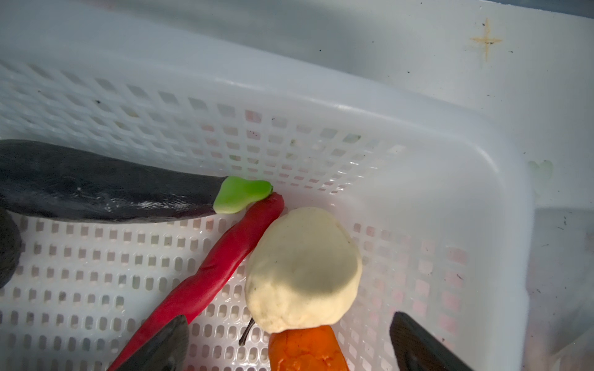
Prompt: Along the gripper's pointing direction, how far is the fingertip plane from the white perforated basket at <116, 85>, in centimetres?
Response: 2.4 centimetres.

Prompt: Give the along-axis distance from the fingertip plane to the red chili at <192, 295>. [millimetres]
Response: 44 millimetres.

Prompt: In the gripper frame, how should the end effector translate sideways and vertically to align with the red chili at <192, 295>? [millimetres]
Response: 67 millimetres to the left, 34 millimetres down.

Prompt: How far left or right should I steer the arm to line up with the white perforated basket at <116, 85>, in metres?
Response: 0.061 metres to the left.

